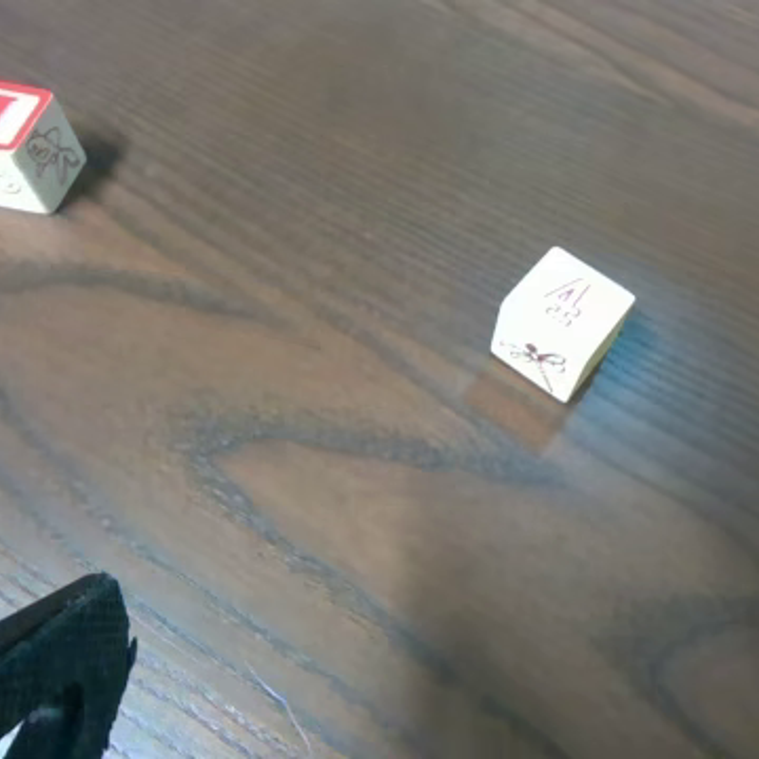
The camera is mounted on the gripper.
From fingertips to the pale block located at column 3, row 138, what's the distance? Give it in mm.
218 mm.
